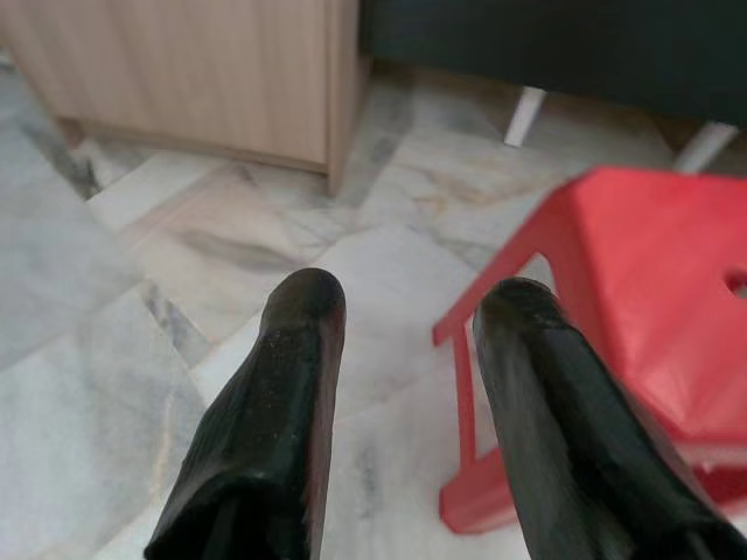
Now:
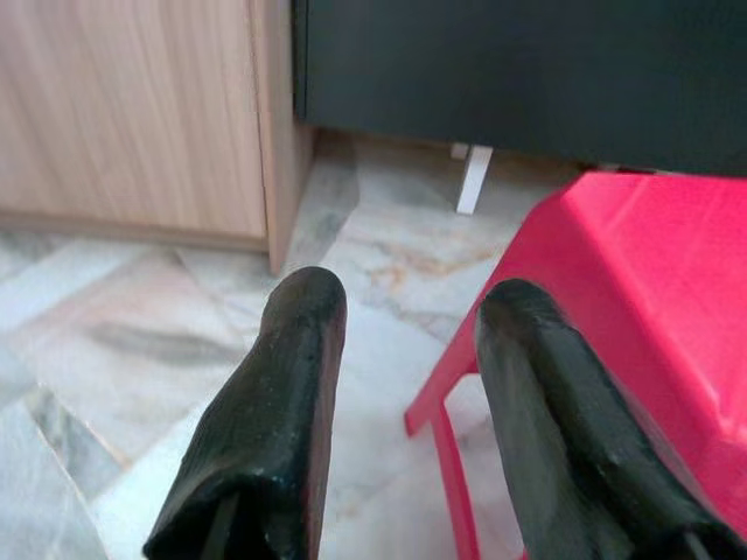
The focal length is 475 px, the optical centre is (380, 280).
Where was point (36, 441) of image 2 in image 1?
[149, 321]
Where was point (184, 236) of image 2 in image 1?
[256, 156]
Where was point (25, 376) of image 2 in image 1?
[134, 269]
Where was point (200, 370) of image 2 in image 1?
[269, 275]
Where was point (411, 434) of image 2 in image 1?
[436, 345]
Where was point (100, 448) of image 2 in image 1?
[195, 331]
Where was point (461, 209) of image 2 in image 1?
[509, 141]
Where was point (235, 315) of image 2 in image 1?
[297, 230]
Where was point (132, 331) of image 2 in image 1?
[213, 238]
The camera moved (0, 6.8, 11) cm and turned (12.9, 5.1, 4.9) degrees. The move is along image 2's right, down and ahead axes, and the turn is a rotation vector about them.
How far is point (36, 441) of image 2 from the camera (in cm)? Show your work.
Same point in image 1: (149, 321)
Lens distortion: small
Without the rotation = (149, 321) rotated by (-12.9, -5.1, -4.9) degrees = (90, 462)
Parallax in x = 90 - 36 = 54 px
Pixels from centre = 90 - 380 = -290 px
Depth = (focal length * move right - pixels from centre * move ahead) / parallax = (475 * 0 - (-290) * 11) / 54 = (0 - (-3190)) / 54 = 3190 / 54 = 59.1 cm
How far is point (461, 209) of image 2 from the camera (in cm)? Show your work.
Same point in image 1: (509, 141)
Lens distortion: small
Without the rotation = (509, 141) rotated by (-12.9, -5.1, -4.9) degrees = (453, 245)
Parallax in y = 245 - 209 = 36 px
Pixels from centre = 245 - 280 = -35 px
Depth = (focal length * move down - pixels from centre * move ahead) / parallax = (475 * 6.8 - (-35) * 11) / 36 = (3230 - (-385)) / 36 = 3615 / 36 = 100.4 cm
